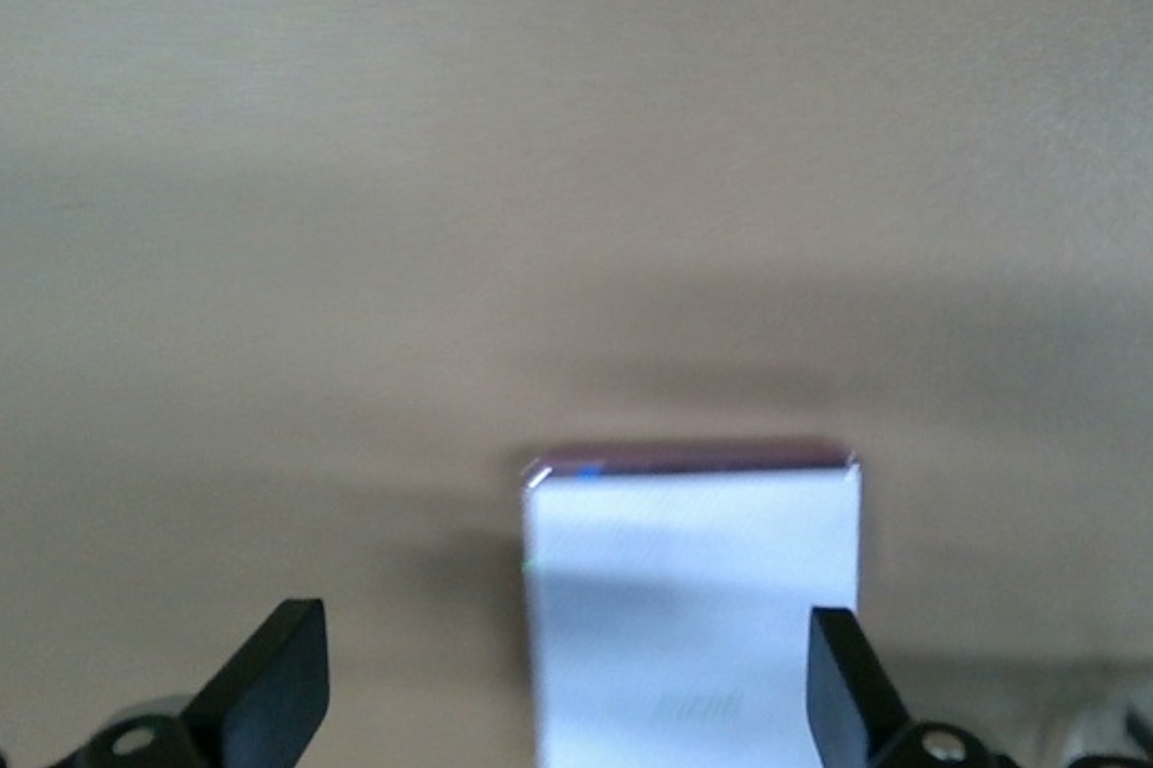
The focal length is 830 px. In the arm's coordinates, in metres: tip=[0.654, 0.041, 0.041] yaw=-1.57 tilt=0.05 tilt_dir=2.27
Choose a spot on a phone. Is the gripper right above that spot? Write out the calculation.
Phone: pixel (679, 561)
Going straight down, the gripper lands at: (586, 564)
Offset right in the image: about 0.022 m
Offset up in the image: about 0.000 m
Image right, in the arm's axes = (cos(yaw), sin(yaw)) = (cos(-1.57), sin(-1.57)) = (0.001, -1.000)
Image up, in the arm's axes = (-sin(yaw), cos(yaw)) = (1.000, 0.001)
Move = offset right * image right + offset up * image up = 0.022 * (0.001, -1.000) + 0.000 * (1.000, 0.001) = (0.000, -0.022) m
New position = tip + move = (0.654, 0.041) + (0.000, -0.022) = (0.654, 0.019) m
Length of the move = sqrt(0.000^2 + (-0.022)^2) = 0.022 m
Lined up (within 0.02 m)? 0.022 >= 0.02, so no
